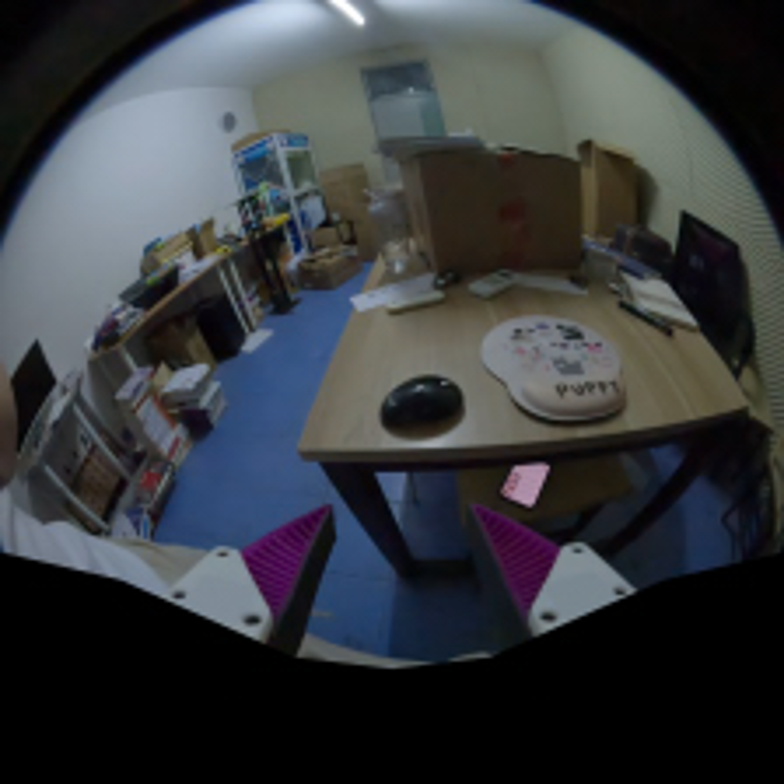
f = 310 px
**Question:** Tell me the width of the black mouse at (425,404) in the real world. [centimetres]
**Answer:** 6 centimetres.

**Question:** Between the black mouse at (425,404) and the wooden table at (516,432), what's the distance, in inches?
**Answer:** 4 inches.

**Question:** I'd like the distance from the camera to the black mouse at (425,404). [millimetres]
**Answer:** 358 millimetres.

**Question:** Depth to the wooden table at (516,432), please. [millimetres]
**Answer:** 333 millimetres.

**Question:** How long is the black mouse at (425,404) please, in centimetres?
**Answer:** 10 centimetres.

